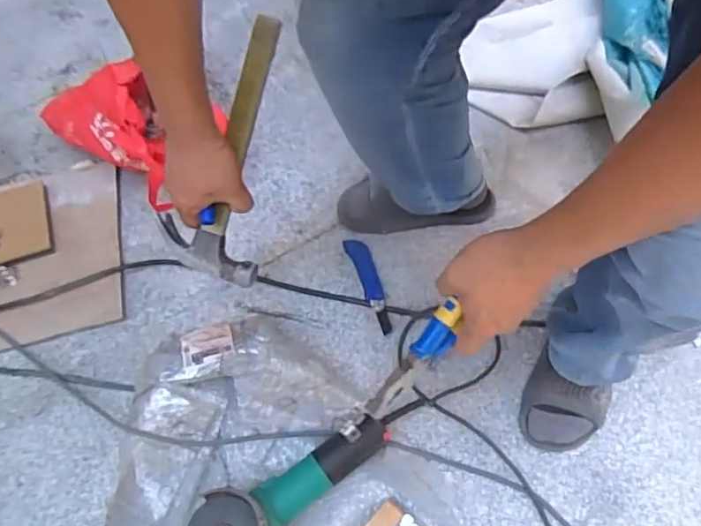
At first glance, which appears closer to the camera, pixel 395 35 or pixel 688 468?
pixel 395 35

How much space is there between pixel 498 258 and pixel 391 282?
0.518 m

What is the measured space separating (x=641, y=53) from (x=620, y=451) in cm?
73.4

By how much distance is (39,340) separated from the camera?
98.9 cm

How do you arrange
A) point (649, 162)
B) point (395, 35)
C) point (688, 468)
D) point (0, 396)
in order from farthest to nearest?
point (0, 396) → point (688, 468) → point (395, 35) → point (649, 162)

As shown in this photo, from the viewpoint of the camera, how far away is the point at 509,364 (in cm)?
90.3

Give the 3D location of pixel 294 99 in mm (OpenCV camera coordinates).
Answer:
(-112, -333, 1231)

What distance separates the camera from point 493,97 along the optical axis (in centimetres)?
116.1

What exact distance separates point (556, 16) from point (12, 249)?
1.123 meters

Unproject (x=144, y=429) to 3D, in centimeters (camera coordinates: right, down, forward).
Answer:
(-29.3, 23.9, 84.8)

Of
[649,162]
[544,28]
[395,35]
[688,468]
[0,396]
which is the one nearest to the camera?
[649,162]

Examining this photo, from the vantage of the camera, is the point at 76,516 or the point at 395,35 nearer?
the point at 395,35

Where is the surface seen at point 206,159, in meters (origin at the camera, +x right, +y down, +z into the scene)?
(-0.142, -0.102, 0.595)

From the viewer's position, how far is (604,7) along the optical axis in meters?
1.187

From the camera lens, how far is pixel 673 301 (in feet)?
1.449

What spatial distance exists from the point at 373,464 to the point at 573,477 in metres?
0.286

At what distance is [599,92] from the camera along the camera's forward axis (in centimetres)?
110.6

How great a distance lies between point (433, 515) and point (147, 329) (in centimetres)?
54.9

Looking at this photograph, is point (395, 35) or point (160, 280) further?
point (160, 280)

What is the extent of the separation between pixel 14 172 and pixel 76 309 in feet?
1.130

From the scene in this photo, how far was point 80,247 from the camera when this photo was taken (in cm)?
107.5

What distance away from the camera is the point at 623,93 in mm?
1087

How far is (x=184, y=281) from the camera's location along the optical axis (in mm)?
1029
